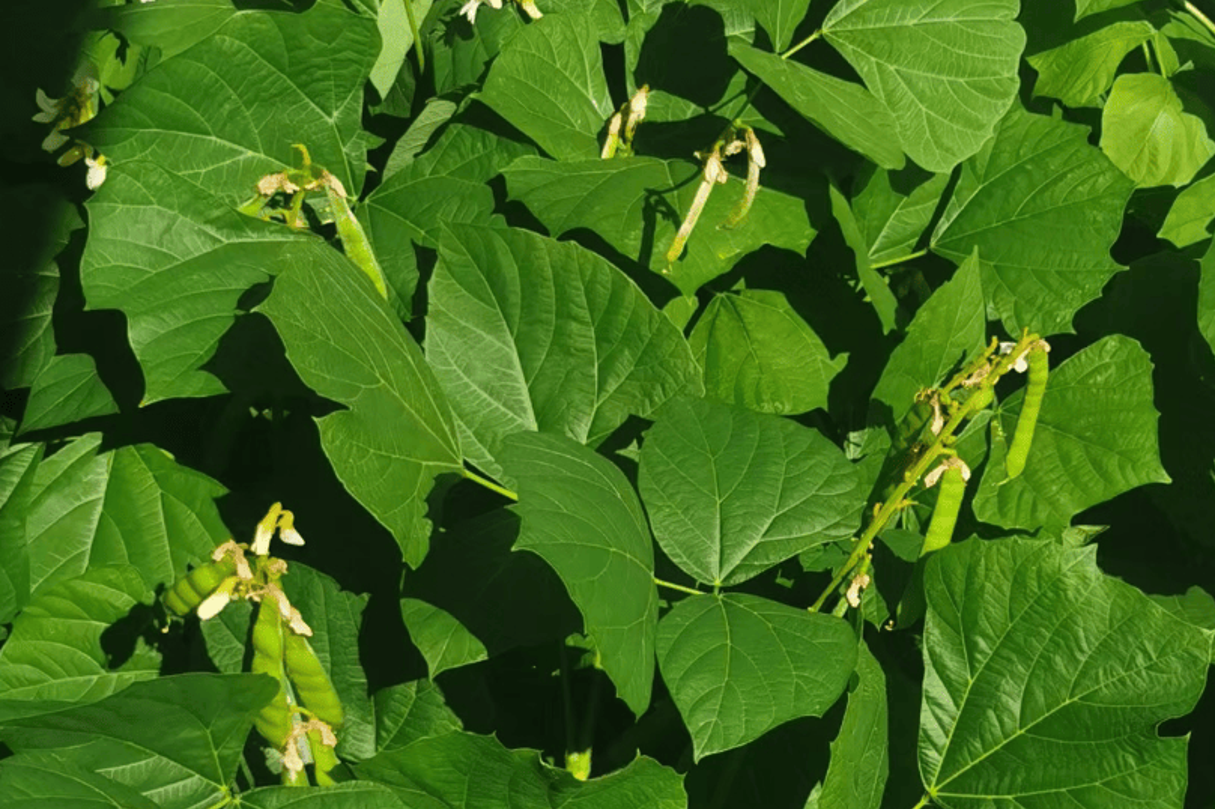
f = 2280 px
* **the young pod near column 272, row 668 aperture needed:** 11 mm
* **bigger of the flower cluster near column 68, row 121 and the broad green leaf near column 214, row 173:** The broad green leaf
* **camera-to-broad green leaf near column 214, row 173 distance:** 885 mm
